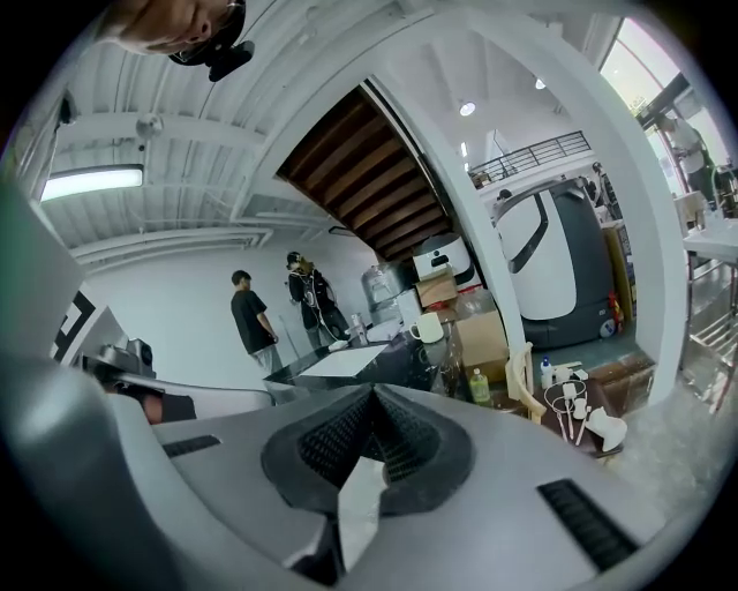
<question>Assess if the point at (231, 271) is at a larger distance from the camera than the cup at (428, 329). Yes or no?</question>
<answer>Yes.</answer>
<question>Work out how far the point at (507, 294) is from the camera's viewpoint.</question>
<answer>Approx. 0.79 m.</answer>
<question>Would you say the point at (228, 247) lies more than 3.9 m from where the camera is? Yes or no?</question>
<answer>No.</answer>
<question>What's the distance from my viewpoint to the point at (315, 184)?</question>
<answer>Approx. 1.87 m.</answer>
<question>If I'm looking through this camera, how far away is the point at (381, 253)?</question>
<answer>Approx. 3.14 m.</answer>
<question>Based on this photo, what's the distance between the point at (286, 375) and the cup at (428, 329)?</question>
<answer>Approx. 0.85 m.</answer>
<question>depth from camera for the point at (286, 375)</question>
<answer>Approx. 0.92 m.</answer>
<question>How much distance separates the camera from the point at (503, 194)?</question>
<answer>Approx. 2.22 m.</answer>
